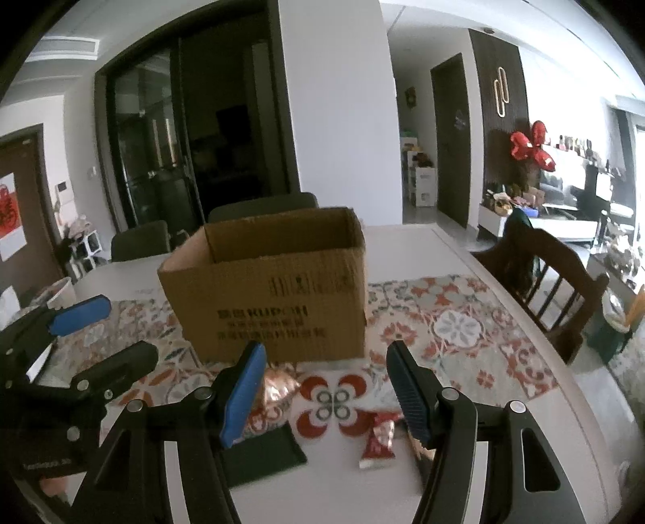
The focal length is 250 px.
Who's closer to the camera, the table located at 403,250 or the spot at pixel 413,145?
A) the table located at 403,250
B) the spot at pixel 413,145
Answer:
A) the table located at 403,250
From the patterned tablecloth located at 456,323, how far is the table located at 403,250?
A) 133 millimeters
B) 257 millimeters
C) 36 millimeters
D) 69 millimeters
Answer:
B) 257 millimeters
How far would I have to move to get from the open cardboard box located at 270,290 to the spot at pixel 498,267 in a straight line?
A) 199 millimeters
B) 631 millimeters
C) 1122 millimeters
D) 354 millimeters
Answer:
B) 631 millimeters
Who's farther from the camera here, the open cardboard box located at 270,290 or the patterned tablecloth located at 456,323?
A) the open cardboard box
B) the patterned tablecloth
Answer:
B) the patterned tablecloth
